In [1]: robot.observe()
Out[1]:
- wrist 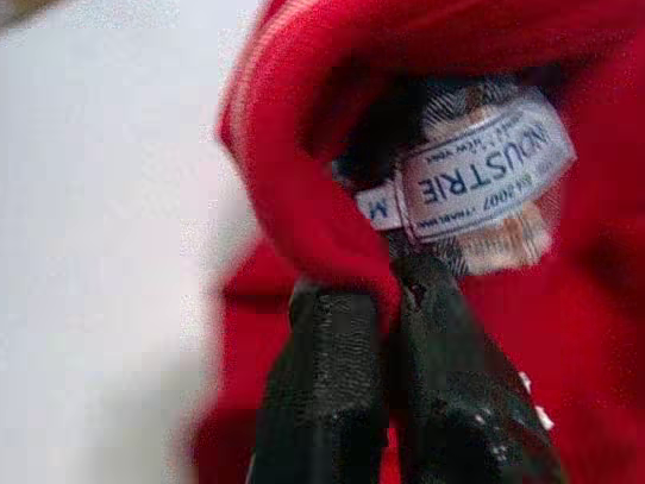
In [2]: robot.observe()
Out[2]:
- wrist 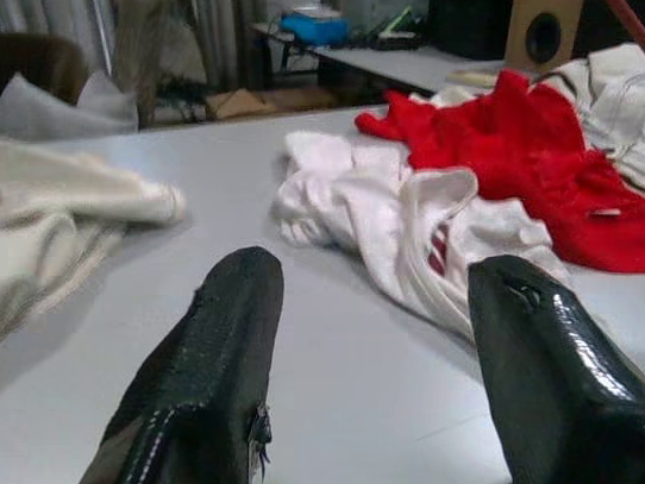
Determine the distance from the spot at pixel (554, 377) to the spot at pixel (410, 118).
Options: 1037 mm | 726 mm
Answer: 726 mm
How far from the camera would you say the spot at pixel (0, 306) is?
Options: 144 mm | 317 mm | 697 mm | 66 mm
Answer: 317 mm
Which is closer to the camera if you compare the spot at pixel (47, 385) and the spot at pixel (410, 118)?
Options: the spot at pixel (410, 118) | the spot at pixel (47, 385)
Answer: the spot at pixel (47, 385)
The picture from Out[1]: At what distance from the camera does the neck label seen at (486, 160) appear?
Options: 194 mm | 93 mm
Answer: 93 mm
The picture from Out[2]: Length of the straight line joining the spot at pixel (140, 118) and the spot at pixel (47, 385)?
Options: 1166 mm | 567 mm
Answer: 1166 mm
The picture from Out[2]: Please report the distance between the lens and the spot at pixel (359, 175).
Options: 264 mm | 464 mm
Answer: 464 mm
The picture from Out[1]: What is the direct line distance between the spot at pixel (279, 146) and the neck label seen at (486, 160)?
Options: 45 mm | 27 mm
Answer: 45 mm
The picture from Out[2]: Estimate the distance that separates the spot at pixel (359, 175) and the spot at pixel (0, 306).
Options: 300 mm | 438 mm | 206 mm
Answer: 300 mm
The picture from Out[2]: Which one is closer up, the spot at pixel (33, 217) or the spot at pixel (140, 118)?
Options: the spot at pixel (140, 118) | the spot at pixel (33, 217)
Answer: the spot at pixel (33, 217)
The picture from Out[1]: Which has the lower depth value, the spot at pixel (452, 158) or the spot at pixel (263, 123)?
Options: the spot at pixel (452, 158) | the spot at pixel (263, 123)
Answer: the spot at pixel (263, 123)
